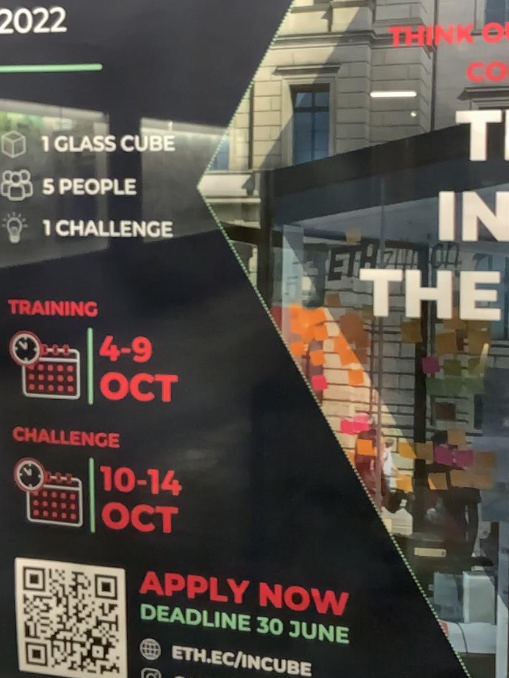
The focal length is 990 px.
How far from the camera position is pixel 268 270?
1.07 m

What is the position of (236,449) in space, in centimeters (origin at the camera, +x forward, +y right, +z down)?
(112, -2, 12)

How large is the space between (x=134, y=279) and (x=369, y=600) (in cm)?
44

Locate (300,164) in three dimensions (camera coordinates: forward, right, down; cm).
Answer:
(103, 5, -18)

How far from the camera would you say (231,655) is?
1.16 meters

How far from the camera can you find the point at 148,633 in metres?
1.19

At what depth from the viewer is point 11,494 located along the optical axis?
1.21m

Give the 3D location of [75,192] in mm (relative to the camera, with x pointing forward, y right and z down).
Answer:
(1121, -203, -166)

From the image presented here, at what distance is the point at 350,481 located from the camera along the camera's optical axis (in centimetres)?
108

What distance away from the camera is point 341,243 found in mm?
1035

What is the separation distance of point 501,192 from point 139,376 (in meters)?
0.45

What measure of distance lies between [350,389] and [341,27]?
0.38 metres

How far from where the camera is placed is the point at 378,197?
101 centimetres

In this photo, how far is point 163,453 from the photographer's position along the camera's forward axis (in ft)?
3.75

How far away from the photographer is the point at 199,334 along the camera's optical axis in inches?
43.6
